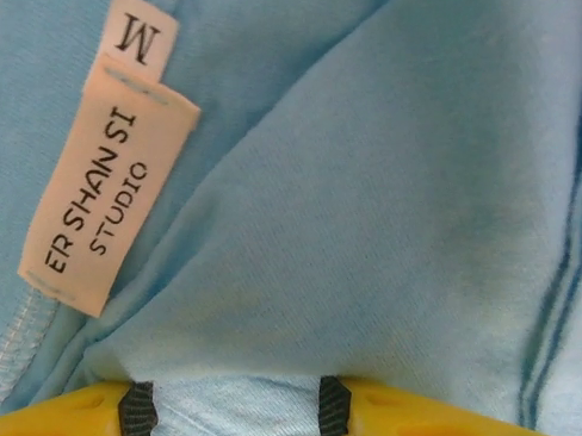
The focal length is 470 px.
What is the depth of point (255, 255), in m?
0.077
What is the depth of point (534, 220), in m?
0.077
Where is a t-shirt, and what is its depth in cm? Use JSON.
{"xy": [379, 213], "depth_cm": 7.7}
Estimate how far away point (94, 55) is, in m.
0.070
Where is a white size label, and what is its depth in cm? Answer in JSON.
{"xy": [136, 35], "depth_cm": 6.9}
